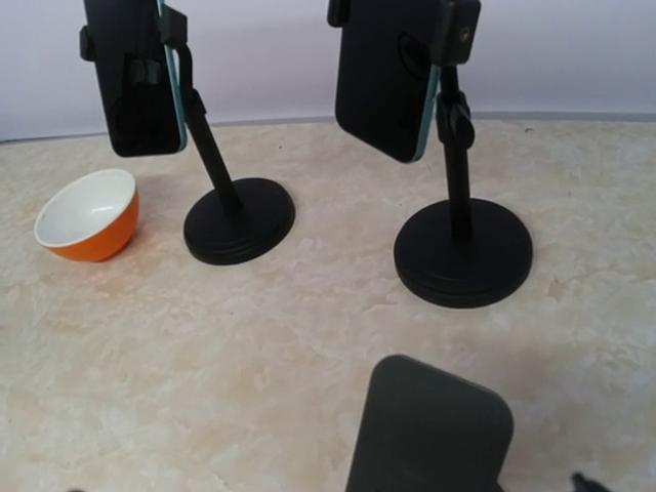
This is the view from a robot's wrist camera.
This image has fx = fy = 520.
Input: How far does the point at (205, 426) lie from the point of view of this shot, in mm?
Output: 363 millimeters
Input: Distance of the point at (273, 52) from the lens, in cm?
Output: 60.8 centimeters
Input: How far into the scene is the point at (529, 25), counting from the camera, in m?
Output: 0.501 meters
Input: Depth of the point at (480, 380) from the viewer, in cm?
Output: 34.4 centimeters
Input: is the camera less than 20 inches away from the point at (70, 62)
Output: no
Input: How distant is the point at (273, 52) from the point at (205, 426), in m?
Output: 0.440 meters
